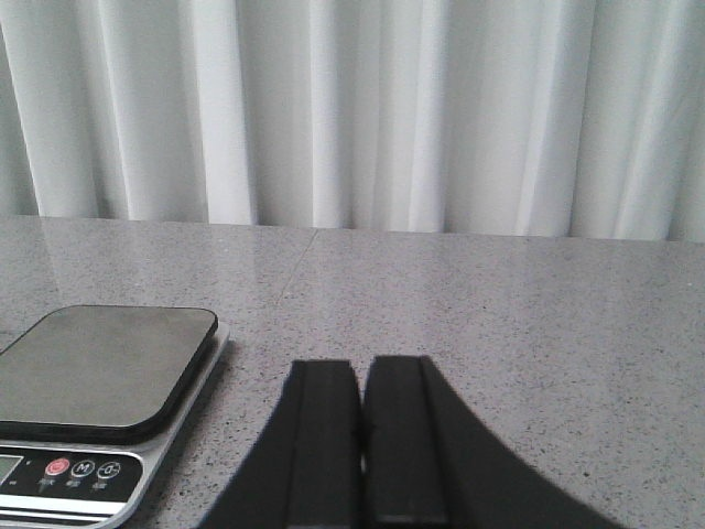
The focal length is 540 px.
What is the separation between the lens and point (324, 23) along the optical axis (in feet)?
2.069

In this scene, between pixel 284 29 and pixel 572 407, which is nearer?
pixel 572 407

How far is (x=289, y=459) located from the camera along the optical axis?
7.8 centimetres

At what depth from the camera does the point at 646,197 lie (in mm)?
672

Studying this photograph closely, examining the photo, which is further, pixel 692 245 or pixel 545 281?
pixel 692 245

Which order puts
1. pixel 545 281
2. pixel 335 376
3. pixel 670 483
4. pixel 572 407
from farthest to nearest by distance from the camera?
pixel 545 281 → pixel 572 407 → pixel 670 483 → pixel 335 376

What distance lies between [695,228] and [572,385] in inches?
16.32

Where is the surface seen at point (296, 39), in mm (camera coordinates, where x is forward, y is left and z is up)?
(668, 64, 261)

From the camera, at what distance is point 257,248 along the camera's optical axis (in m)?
0.660

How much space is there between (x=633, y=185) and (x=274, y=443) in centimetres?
69.7

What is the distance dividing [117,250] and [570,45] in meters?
0.576

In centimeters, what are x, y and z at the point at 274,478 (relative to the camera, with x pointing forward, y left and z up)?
(7.3, 1.0, -3.1)

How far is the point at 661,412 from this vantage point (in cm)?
37.7

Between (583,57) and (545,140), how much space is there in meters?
0.098

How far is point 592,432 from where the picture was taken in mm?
358

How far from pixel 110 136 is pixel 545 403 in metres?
0.649

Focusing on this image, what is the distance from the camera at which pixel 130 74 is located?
69.3cm

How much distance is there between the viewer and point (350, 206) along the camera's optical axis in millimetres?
745

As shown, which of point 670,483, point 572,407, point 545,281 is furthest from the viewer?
point 545,281

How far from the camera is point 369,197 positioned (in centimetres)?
73.7

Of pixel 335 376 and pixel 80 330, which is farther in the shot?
pixel 80 330

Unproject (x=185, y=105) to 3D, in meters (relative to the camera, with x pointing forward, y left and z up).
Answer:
(0.727, 0.218, 0.195)

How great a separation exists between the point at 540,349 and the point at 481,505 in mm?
412
